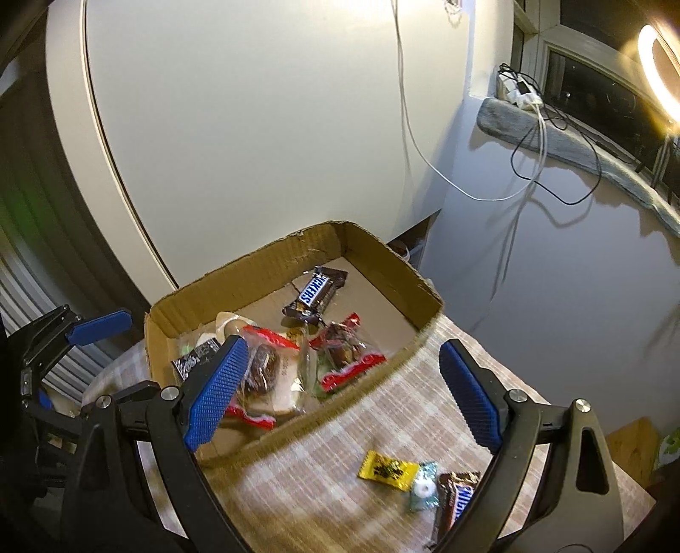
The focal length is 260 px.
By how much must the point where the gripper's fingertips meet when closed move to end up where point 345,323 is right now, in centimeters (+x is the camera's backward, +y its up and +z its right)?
(-11.5, -1.6, 0.3)

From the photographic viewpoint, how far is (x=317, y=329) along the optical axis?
0.273 m

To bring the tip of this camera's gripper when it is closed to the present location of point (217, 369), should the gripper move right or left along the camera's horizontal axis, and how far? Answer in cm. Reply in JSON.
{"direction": "left", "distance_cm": 4.5}

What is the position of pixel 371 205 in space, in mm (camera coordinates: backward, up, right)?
(-456, 112, 53)

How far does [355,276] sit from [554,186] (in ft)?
1.514

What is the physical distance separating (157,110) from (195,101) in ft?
0.124

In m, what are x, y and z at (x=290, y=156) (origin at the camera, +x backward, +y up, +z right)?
(-0.293, 0.135, -0.061)

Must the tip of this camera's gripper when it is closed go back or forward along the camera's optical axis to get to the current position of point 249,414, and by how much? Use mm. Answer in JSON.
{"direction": "forward", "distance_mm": 30}

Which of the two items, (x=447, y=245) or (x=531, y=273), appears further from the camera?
(x=447, y=245)

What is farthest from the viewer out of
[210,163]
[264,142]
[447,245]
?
[447,245]

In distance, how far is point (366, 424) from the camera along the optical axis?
8.11 inches

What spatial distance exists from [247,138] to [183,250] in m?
0.144

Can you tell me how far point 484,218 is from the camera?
1.876ft

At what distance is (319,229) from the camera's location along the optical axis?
1.006 ft

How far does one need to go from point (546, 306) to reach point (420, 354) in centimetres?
50.5

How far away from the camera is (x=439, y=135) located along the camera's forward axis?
18.37 inches

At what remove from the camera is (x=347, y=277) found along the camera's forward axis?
1.054 ft

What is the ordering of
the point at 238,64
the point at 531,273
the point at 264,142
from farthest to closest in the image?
1. the point at 531,273
2. the point at 264,142
3. the point at 238,64

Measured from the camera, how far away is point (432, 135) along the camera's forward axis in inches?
17.78

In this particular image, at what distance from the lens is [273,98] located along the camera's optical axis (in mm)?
231

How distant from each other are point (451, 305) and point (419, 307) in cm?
61.9

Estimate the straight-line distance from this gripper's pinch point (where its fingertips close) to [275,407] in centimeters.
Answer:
9.7

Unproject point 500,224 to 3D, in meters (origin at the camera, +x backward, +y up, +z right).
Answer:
(-0.543, 0.106, 0.383)

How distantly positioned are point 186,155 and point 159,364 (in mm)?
203

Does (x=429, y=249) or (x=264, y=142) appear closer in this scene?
(x=264, y=142)

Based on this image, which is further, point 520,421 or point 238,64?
point 238,64

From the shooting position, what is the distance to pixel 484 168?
0.509m
